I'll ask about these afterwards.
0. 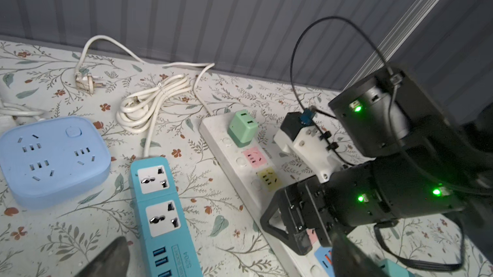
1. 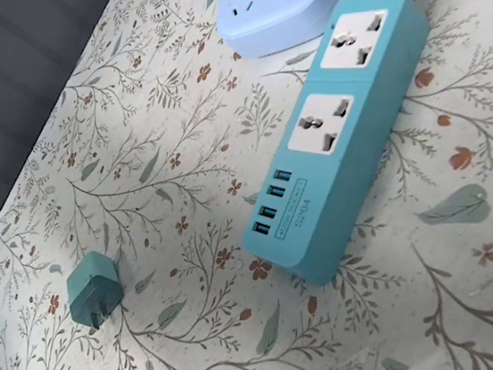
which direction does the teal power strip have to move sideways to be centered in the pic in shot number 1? left
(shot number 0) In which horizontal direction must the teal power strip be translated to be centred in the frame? right
